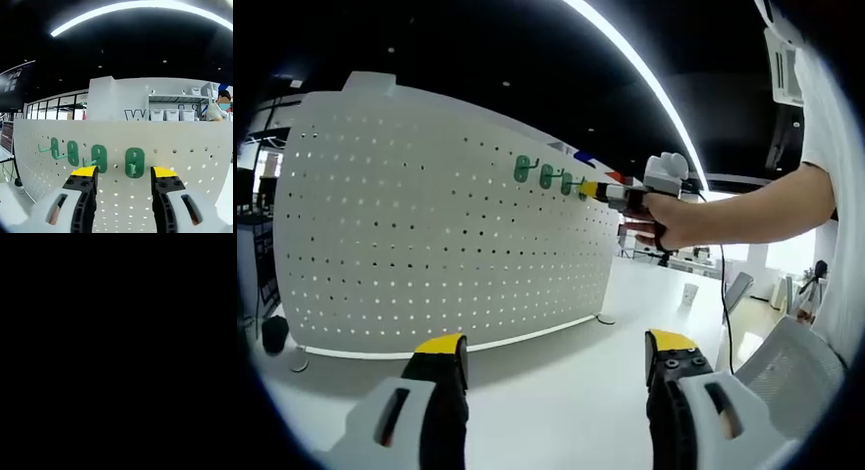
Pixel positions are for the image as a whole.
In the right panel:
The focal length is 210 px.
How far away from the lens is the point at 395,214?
20.4 centimetres

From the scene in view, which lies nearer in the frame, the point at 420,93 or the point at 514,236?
the point at 514,236

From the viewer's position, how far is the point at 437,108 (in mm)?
206

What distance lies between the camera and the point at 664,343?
3.37 inches

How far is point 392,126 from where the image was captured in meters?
0.173

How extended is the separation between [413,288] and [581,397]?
28.2 centimetres

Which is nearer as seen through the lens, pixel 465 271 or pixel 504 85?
pixel 465 271

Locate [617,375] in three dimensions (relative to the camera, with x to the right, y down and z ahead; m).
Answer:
(0.110, 0.235, 0.289)

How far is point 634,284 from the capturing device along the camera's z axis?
979mm

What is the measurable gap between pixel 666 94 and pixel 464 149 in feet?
7.879

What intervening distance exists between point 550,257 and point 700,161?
4.225 metres

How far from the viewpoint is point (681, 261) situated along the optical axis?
296.4 cm

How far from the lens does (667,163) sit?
0.285 meters

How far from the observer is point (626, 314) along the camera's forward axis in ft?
1.935

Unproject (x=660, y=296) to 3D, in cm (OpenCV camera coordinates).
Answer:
(47.3, 25.4, 81.4)

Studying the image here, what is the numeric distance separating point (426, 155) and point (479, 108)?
2.942 m

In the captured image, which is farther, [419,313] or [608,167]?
[608,167]
